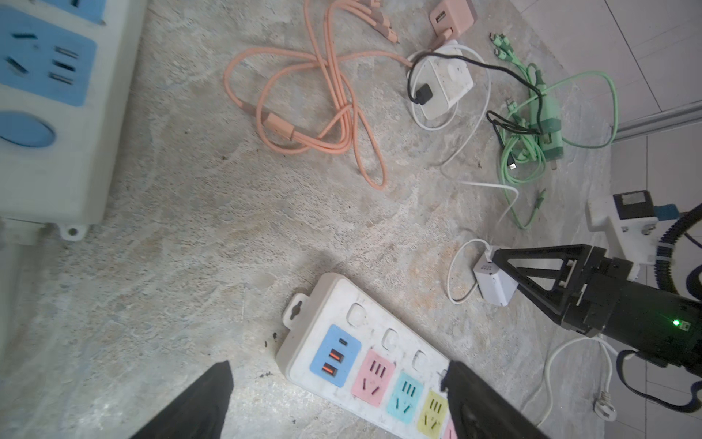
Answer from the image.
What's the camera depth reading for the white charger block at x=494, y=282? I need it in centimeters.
30.4 cm

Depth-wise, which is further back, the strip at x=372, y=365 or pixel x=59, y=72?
the strip at x=372, y=365

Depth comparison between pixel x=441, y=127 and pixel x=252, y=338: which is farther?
pixel x=441, y=127

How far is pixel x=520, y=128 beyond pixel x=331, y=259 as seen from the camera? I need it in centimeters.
13.9 cm

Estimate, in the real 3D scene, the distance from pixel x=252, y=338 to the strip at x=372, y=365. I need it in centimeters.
9.8 cm

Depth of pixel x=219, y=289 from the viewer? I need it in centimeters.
17.5 cm

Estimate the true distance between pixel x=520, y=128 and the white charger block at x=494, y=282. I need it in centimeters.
22.1 cm

